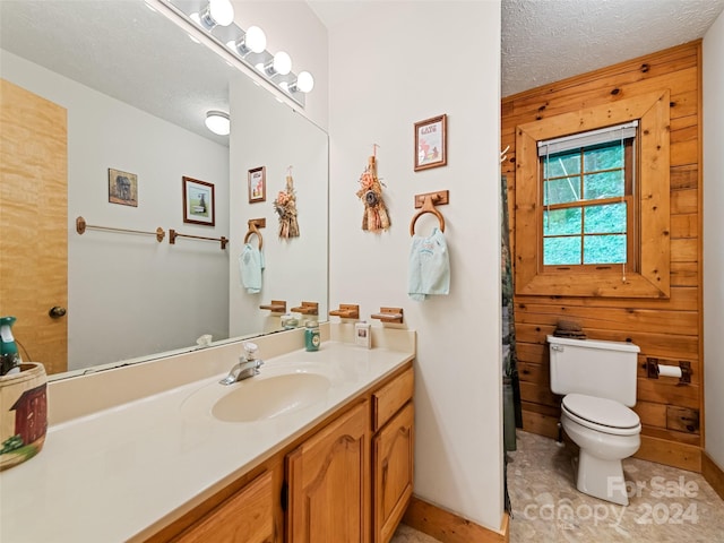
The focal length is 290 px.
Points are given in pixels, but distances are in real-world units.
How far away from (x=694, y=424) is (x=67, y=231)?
3098 millimetres

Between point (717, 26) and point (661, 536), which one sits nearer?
point (661, 536)

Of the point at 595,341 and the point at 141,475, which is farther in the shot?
the point at 595,341

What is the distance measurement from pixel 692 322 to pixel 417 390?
5.73 feet

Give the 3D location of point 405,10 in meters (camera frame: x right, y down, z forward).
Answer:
(0.21, -1.27, 1.43)

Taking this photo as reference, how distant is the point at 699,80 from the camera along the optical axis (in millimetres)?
1721

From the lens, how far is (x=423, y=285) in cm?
129

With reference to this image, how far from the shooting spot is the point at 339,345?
1535 millimetres

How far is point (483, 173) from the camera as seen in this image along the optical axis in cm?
124

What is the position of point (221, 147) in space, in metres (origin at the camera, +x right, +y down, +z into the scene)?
(-0.55, -0.49, 1.16)

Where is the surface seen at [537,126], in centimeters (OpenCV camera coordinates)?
(128, -106, 215)

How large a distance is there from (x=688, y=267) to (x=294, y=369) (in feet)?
7.57

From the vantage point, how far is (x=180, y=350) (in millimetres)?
1013

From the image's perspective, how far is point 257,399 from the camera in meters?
1.05

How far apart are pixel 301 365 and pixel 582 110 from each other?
2445 millimetres

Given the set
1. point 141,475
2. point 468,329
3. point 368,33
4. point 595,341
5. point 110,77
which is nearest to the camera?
point 141,475

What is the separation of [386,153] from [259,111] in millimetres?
614

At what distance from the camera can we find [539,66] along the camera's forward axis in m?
1.95

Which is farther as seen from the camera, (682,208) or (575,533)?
(682,208)

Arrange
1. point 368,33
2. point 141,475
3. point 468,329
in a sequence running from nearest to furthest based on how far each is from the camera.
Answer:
point 141,475, point 468,329, point 368,33

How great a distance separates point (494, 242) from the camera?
47.9 inches

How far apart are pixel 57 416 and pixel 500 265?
4.85ft

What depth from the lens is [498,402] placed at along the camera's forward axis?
1.22 metres
